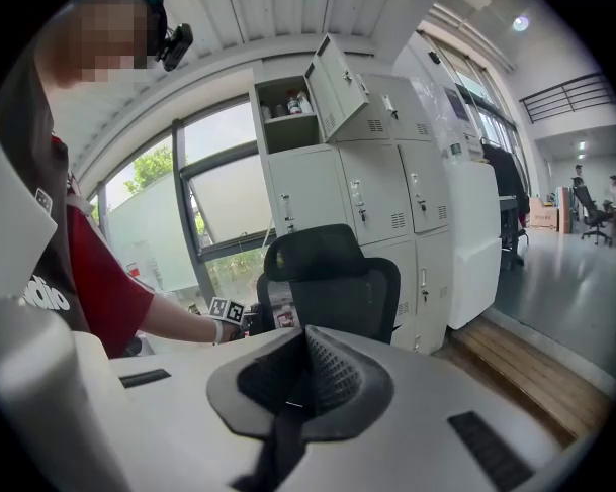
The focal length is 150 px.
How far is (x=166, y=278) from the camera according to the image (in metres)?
1.316

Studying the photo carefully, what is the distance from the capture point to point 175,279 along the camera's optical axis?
1.325 meters

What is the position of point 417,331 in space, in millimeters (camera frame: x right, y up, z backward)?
(668, -514, -741)

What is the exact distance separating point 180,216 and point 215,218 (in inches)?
14.00

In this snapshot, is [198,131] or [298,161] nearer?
[298,161]

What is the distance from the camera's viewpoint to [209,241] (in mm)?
1375

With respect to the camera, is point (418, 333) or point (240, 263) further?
point (240, 263)

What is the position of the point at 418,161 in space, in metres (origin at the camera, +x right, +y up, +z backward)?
(0.544, 0.424, -0.616)

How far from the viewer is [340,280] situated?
49.3 centimetres

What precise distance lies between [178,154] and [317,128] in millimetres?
1462

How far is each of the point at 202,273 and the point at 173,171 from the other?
1.083 meters

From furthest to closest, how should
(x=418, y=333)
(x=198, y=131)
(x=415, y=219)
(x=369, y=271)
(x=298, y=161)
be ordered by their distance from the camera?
(x=198, y=131) → (x=418, y=333) → (x=415, y=219) → (x=298, y=161) → (x=369, y=271)

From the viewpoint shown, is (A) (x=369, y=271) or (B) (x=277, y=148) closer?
(A) (x=369, y=271)

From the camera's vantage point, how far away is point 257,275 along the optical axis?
4.705 feet

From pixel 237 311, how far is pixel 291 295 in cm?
22.0

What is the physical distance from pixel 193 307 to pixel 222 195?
1.181 metres

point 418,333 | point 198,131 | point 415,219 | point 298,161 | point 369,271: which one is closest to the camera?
point 369,271

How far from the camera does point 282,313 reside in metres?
0.583

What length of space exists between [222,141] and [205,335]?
5.577 feet

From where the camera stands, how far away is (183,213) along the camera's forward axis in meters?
1.206

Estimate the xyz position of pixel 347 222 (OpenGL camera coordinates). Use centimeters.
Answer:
(16.4, 9.7, -62.4)

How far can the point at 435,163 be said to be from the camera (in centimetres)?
62.3

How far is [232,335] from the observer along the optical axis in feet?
1.250
